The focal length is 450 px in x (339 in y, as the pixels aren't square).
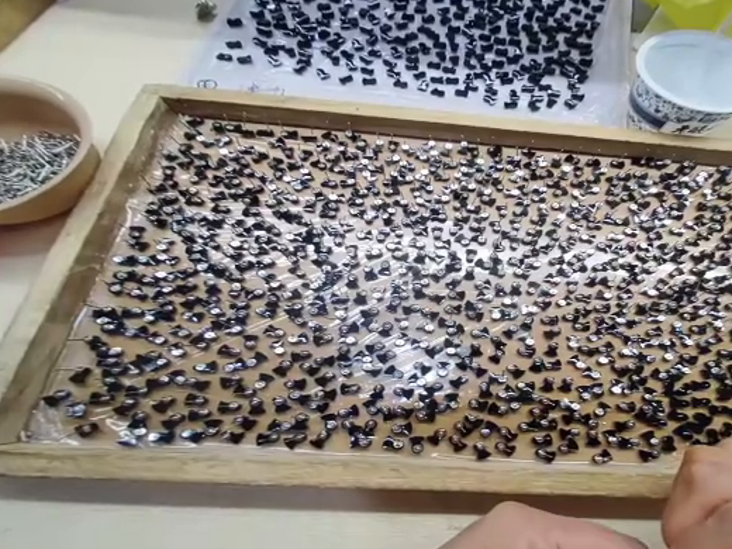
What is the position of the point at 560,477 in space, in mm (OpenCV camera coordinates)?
(87, 121, 179)

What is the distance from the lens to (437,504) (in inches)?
7.54

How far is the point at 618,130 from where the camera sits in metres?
0.258

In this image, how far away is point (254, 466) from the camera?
210 mm

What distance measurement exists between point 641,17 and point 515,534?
46.8 cm

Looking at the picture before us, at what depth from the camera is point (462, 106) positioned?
0.301 m

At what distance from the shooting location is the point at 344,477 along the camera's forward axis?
198mm

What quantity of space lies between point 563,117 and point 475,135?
0.071m

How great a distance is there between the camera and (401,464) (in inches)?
7.74

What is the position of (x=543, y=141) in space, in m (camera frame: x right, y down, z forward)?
(0.114, -0.113, 0.267)

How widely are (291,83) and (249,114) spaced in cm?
5.1

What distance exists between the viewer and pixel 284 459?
208 mm

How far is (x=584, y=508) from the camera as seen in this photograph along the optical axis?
0.175m

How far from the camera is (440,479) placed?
0.190 meters

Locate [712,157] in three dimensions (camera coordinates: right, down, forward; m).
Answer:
(0.226, -0.104, 0.245)
